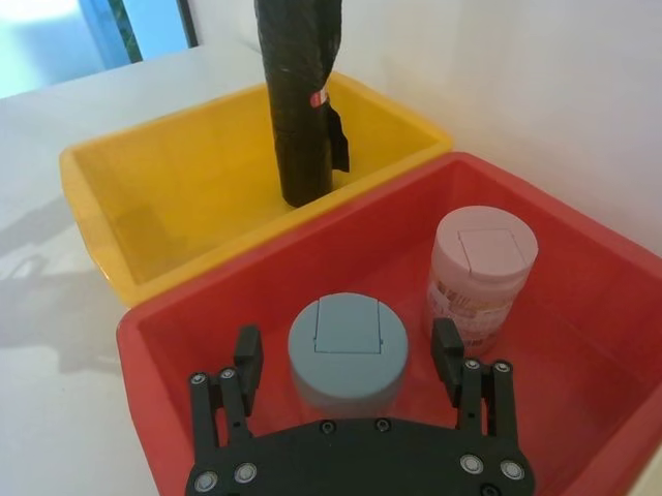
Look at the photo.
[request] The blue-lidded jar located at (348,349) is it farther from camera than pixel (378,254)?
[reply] No.
